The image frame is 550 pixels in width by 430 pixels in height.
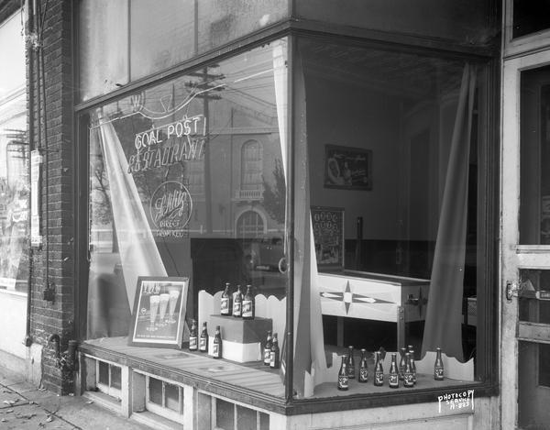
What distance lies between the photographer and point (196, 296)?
18.1 feet

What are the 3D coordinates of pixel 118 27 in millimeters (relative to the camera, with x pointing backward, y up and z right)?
(-5840, 1752, -1457)

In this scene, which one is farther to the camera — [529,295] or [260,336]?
[260,336]

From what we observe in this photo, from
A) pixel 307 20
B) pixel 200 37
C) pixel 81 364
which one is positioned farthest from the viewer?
pixel 81 364

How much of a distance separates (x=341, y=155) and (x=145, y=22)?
228 centimetres

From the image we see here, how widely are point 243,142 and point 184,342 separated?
1.80 m

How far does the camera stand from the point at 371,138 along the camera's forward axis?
6625 millimetres

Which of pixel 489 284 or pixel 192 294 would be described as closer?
pixel 489 284

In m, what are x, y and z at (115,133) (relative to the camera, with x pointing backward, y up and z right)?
(-5.96, 0.78, -1.51)

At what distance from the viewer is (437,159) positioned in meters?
5.02

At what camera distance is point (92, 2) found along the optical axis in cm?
604

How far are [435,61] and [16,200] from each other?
5.10 metres

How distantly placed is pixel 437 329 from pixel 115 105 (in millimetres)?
3474

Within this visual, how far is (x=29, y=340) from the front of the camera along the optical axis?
252 inches

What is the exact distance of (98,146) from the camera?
20.0 feet

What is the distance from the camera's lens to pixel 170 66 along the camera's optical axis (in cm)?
511

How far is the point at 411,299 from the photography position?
192 inches

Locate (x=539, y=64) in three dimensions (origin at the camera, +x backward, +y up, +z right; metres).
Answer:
(-4.01, 0.96, 1.69)

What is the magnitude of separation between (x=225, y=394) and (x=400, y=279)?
1.85 meters

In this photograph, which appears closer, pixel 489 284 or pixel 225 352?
pixel 489 284

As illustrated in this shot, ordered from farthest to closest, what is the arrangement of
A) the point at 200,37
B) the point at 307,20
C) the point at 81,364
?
1. the point at 81,364
2. the point at 200,37
3. the point at 307,20

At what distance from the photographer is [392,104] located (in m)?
6.34

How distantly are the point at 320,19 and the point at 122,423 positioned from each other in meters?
3.50
